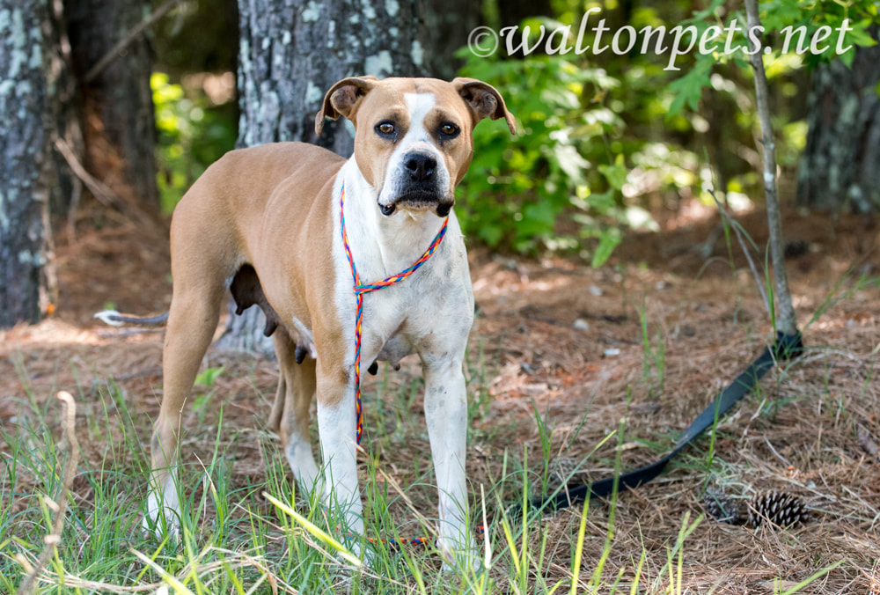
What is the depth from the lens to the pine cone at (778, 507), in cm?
292.2
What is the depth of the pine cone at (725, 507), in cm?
303.7
